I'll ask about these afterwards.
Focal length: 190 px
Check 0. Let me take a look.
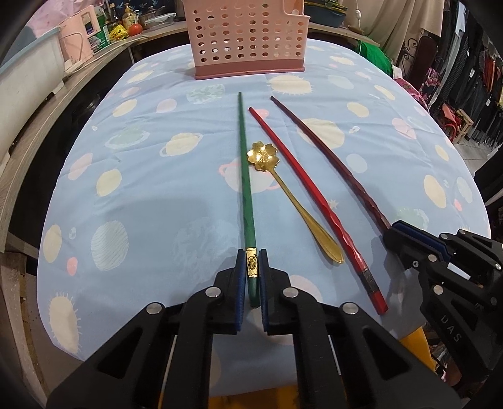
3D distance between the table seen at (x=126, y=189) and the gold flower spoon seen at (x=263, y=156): 13.3 cm
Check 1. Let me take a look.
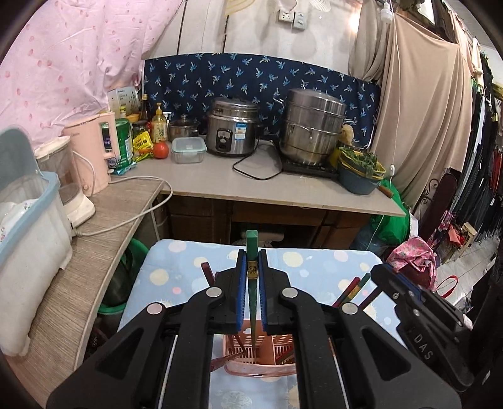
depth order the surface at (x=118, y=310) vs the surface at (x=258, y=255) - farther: The surface at (x=118, y=310)
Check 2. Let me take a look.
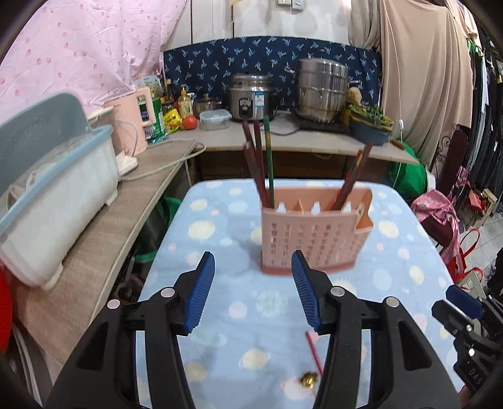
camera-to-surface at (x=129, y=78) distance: 71.3 cm
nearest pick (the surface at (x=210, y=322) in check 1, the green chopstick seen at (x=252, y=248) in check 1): The surface at (x=210, y=322) in check 1
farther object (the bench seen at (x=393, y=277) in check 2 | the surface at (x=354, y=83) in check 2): The surface at (x=354, y=83) in check 2
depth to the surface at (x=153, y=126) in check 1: 83.5 cm
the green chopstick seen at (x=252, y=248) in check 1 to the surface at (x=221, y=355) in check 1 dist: 29.0 cm
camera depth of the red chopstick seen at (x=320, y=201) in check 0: 14.5 cm
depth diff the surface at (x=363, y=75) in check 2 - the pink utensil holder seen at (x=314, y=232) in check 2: 61.9 cm
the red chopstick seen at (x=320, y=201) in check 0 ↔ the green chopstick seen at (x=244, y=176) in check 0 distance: 6.5 cm
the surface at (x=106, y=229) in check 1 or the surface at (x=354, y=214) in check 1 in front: The surface at (x=106, y=229) in check 1
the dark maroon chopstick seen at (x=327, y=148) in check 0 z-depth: 17.5 cm
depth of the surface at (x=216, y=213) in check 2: 46.4 cm
